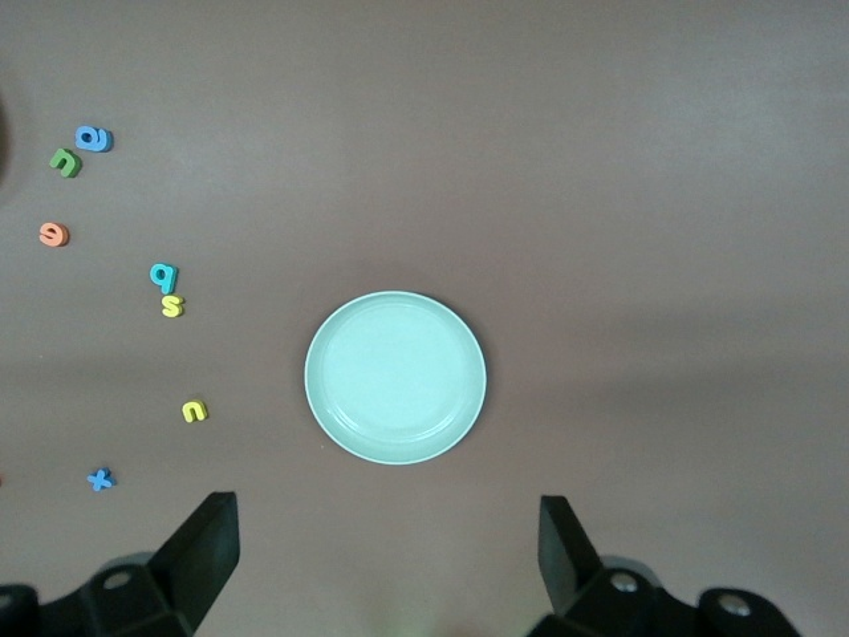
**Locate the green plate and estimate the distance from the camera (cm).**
(397,377), 58.1 cm

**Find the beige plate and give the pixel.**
I can't answer that: there isn't a beige plate in the photo.

